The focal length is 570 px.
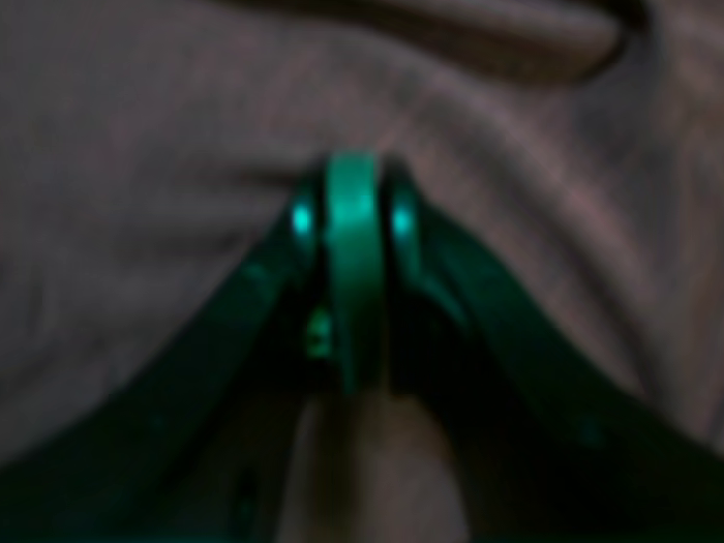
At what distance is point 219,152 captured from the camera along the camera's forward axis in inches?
4.32

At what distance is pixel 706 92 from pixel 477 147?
54 mm

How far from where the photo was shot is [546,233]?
0.12 meters

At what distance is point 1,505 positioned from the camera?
4.9 centimetres

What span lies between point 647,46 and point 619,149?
0.078ft

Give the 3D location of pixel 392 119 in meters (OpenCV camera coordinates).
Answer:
(0.006, -0.031, 0.114)

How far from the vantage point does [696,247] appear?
0.388 feet

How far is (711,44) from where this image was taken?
0.395 ft

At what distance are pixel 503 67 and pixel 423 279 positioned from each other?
0.06 meters

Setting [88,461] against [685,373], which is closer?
[88,461]

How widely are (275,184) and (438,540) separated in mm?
76

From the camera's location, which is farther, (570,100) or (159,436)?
(570,100)

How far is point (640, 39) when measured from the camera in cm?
11.8

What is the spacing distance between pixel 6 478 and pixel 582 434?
0.176ft

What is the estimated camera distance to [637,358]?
11.8 centimetres

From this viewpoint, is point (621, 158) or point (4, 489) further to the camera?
point (621, 158)

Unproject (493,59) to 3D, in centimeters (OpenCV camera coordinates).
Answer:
(2.7, -4.4, 11.4)

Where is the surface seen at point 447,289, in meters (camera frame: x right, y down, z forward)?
(0.012, 0.002, 0.081)

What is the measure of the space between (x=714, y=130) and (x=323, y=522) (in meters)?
0.12

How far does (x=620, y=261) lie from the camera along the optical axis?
0.380 feet

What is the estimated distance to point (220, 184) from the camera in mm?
110
